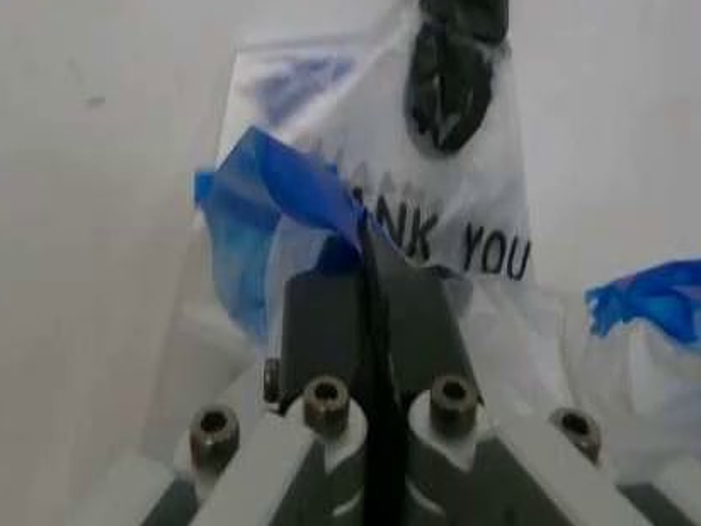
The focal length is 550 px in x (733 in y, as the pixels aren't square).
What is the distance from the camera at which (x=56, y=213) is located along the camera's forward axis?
38.0 cm

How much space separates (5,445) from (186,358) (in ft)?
0.57

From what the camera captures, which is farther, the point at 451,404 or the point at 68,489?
the point at 68,489

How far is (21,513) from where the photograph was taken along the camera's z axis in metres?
0.46

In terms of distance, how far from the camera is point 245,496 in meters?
0.07

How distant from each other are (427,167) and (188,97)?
0.588ft

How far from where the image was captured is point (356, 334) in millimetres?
103

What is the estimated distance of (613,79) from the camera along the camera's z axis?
50.1cm

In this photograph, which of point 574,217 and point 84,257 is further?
point 574,217

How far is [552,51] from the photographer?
1.541ft

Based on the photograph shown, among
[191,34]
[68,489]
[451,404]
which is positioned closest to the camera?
[451,404]

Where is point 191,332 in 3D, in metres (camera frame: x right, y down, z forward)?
(-0.117, 0.038, 0.398)

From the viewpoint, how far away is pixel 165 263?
419 mm

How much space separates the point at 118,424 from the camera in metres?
0.45

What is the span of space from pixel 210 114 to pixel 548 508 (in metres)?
0.36

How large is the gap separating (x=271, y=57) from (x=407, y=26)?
0.10 m

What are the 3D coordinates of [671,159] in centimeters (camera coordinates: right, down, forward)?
(31.0, -7.6, 56.0)

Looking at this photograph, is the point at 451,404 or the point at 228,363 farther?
the point at 228,363

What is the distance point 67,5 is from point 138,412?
247 mm

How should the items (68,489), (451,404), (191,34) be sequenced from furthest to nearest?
(68,489), (191,34), (451,404)

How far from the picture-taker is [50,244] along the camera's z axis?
38.5cm

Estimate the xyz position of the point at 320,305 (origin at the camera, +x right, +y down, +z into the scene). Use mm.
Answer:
(-6, 6, 108)

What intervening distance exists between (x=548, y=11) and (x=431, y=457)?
435 mm
